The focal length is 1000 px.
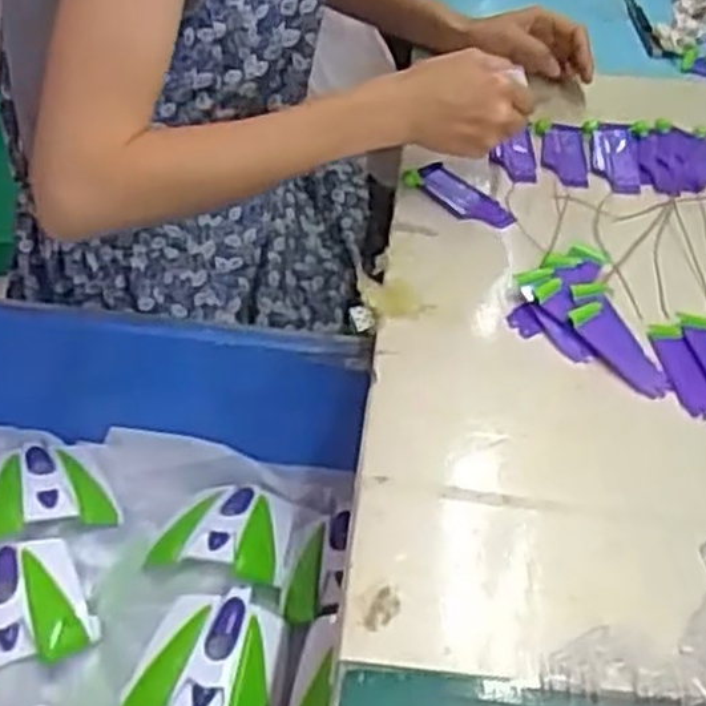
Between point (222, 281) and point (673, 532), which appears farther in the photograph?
point (222, 281)

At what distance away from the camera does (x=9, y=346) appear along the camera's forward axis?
75.5 centimetres

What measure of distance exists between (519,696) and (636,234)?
15.24 inches

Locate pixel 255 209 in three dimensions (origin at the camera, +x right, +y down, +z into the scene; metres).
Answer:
(-0.081, -0.123, 0.853)

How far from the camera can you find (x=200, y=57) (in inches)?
28.62

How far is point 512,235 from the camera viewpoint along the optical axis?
743mm

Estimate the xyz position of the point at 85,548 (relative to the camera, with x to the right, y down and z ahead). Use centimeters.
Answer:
(-18.2, 13.2, 73.2)

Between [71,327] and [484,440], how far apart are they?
32.7cm

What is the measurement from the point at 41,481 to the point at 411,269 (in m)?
0.306

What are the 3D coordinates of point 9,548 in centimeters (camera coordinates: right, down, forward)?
(-22.9, 12.8, 71.8)

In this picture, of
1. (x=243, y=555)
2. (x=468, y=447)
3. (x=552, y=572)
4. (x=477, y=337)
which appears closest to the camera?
(x=552, y=572)

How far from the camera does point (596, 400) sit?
619 mm

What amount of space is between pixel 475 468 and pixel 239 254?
34.6cm

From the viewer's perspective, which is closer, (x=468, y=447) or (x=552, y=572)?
(x=552, y=572)

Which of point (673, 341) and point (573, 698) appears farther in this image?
point (673, 341)

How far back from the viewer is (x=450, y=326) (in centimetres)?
65.8

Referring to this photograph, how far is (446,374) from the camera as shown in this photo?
0.624 m

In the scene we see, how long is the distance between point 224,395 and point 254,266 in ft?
0.428

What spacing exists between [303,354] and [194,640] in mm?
198

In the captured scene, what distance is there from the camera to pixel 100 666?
0.687m

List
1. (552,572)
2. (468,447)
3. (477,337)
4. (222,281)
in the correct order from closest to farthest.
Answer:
(552,572), (468,447), (477,337), (222,281)

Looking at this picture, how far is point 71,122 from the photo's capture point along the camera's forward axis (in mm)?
651

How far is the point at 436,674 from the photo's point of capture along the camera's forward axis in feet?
1.578
